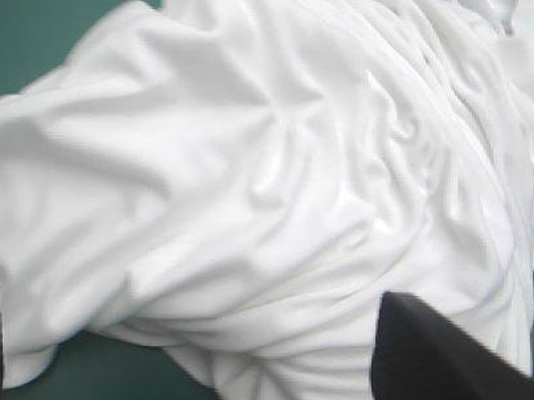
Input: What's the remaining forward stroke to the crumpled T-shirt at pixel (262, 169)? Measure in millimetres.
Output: Approx. 120 mm
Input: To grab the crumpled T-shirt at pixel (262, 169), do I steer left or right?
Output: Right
